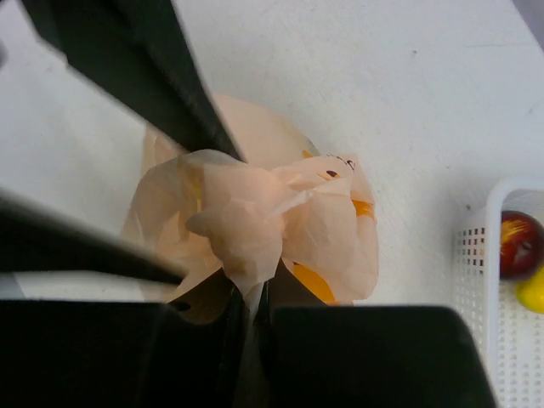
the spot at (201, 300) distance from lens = 8 centimeters.
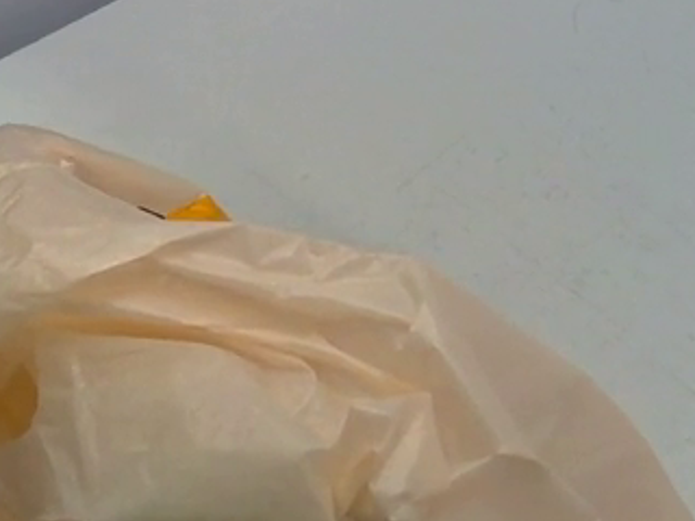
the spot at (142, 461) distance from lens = 10 centimeters.
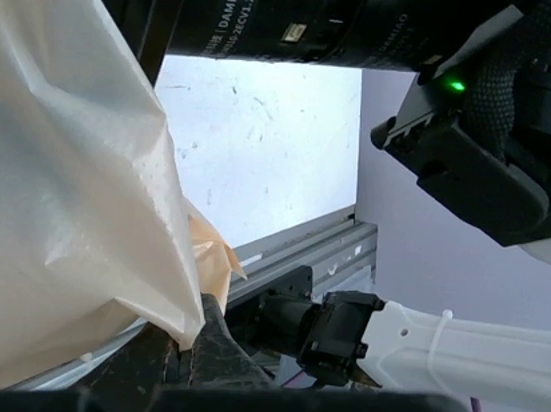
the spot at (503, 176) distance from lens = 18 centimeters.
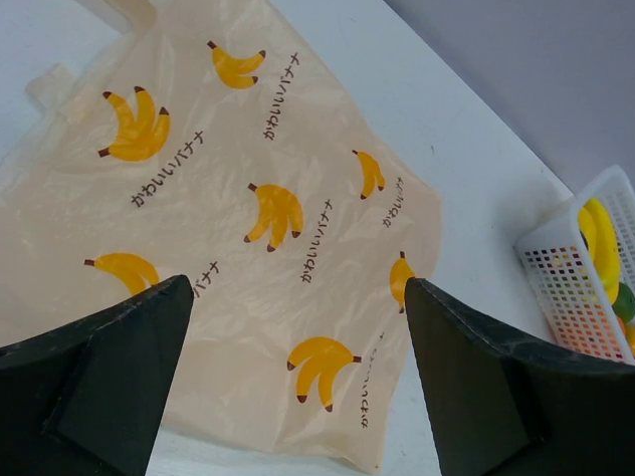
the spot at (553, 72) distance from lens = 59 centimeters.
